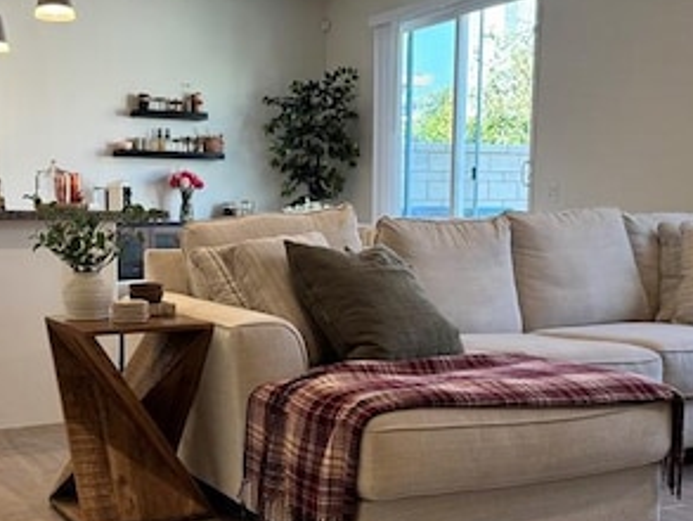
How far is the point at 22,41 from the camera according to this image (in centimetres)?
726

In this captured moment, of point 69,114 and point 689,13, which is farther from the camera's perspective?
point 69,114

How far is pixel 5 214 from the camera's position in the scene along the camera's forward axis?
13.8 feet

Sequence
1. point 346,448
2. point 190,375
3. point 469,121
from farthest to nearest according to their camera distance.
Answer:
1. point 469,121
2. point 190,375
3. point 346,448

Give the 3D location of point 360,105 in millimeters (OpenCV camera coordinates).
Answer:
(104, -1231, 8110)

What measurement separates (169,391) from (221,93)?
536 centimetres

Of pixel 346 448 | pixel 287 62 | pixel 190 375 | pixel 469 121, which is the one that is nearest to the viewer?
pixel 346 448

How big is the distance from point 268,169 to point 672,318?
4.61 m

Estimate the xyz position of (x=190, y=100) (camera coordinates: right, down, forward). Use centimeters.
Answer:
(-124, -125, 792)

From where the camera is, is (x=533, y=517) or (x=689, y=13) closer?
(x=533, y=517)

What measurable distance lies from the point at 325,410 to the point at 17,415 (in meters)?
2.27

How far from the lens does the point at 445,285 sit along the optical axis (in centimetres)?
389

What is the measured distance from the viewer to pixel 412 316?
314 centimetres

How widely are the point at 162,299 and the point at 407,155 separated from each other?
4.58 metres

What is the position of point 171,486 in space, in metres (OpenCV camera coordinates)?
(-0.55, 0.70, 3.07)

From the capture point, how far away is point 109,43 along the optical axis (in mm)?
7647

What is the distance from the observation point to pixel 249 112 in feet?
27.3

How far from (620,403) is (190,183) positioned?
5371 mm

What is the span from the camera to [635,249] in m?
4.63

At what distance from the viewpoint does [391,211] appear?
25.4 ft

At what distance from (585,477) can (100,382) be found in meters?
1.42

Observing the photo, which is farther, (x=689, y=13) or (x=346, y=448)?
(x=689, y=13)

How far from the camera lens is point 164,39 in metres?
7.88
